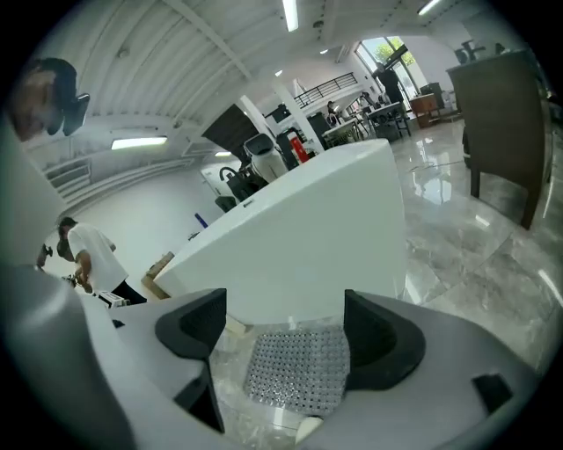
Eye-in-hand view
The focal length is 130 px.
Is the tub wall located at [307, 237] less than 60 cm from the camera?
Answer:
yep
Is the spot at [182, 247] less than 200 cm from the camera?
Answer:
nope
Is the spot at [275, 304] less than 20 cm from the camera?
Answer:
nope
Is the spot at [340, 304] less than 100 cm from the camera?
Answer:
yep
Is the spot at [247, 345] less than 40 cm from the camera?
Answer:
nope
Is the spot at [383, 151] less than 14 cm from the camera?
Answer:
nope
